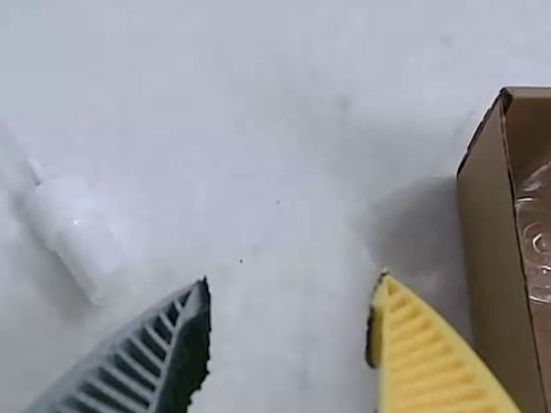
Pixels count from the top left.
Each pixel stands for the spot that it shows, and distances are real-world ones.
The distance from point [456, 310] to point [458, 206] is 3.6 cm.
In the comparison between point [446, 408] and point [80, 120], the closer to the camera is point [446, 408].
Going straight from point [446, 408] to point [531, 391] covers 5.0 cm.
